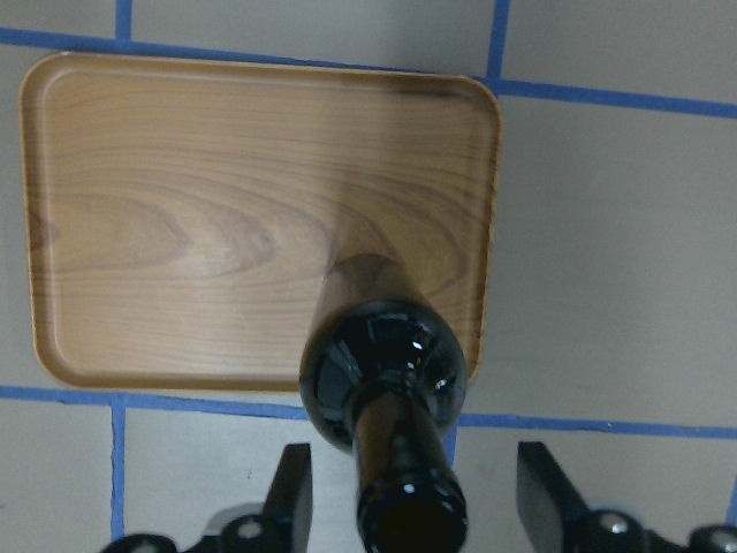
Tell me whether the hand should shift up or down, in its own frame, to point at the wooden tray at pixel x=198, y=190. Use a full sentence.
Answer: In the end effector's frame, pointing straight at the wooden tray at pixel x=198, y=190 requires the gripper to move up.
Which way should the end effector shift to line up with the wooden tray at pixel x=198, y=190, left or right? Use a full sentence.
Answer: The wooden tray at pixel x=198, y=190 is positioned to the gripper's left.
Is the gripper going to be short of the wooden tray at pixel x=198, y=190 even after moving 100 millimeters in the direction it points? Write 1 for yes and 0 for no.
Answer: 1
